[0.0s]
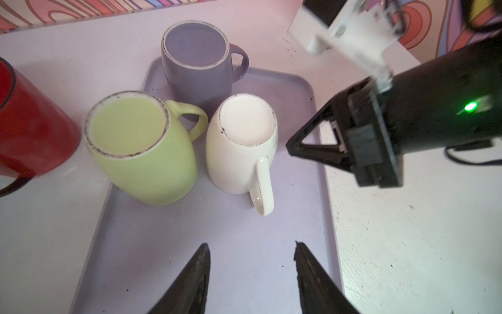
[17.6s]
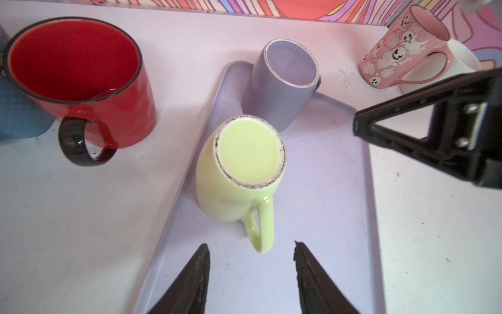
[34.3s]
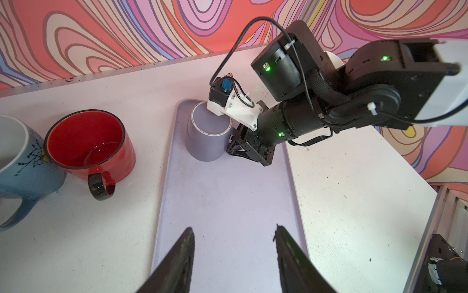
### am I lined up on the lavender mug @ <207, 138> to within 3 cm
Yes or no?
no

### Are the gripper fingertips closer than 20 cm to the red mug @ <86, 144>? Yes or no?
no

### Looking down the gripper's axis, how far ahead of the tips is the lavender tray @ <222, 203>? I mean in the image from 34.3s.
17.2 cm

